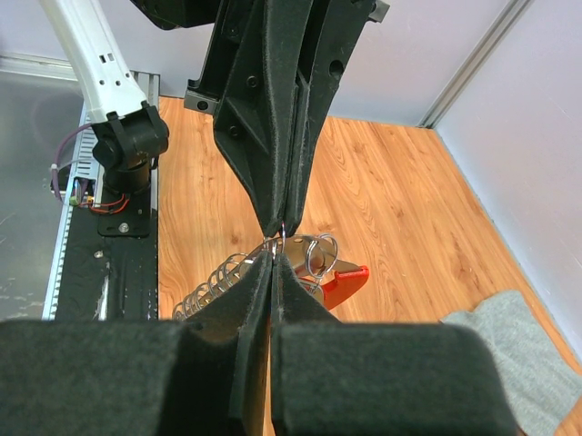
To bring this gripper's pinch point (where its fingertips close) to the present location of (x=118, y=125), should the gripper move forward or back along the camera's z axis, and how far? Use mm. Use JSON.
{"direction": "forward", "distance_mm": 280}

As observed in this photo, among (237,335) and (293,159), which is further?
(293,159)

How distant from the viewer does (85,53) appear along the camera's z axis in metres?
0.40

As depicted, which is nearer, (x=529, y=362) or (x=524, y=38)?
(x=529, y=362)

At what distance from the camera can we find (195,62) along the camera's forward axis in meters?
0.74

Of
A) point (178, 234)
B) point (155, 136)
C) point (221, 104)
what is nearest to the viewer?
point (221, 104)

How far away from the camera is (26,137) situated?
560mm

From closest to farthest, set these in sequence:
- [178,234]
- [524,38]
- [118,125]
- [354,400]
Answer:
[354,400], [118,125], [178,234], [524,38]

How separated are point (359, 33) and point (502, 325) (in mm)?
603

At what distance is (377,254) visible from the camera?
636 mm

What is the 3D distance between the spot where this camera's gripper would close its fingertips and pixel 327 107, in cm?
7.7

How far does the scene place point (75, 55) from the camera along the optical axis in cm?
40.5

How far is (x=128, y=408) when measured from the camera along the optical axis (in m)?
0.03

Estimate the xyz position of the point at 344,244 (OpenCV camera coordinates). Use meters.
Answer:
(0.099, 0.051, 0.626)

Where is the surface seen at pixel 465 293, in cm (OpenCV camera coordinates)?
(32.4, 14.3, 64.3)

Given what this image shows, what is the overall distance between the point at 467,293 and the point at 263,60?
63.3cm

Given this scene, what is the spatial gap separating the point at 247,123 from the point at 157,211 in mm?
420

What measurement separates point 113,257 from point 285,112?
42.0cm

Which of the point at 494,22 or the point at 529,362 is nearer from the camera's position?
the point at 529,362

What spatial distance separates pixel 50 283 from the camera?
0.44m

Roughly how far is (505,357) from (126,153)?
2.101ft

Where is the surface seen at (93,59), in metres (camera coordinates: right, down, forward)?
(-0.225, -0.181, 0.404)

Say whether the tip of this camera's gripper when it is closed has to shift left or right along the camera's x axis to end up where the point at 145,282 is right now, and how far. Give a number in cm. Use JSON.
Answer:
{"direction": "left", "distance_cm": 18.7}

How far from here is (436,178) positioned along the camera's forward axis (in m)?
0.83

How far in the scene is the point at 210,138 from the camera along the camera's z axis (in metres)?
0.69

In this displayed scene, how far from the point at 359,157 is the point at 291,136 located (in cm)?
65.8

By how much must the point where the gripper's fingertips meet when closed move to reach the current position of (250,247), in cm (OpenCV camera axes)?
(-5.4, 3.1, 41.6)
